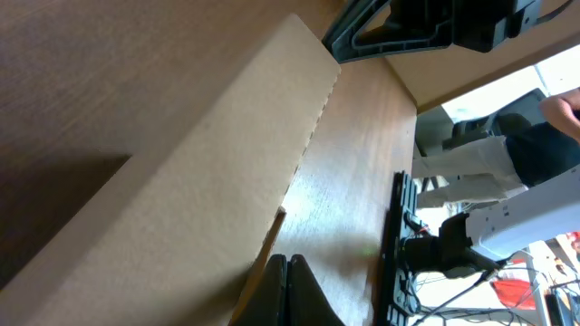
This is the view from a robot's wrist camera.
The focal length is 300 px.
Q: Find the depth of the spot at pixel x=259, y=166. [cm] Digits only.
A: 10.5
Q: Of the two, the spot at pixel x=254, y=18 and the spot at pixel x=84, y=30, which one is farther back?
A: spot at pixel x=254, y=18
Q: Is the spot at pixel x=140, y=113 or the spot at pixel x=343, y=61 the nearer one?
A: spot at pixel x=343, y=61
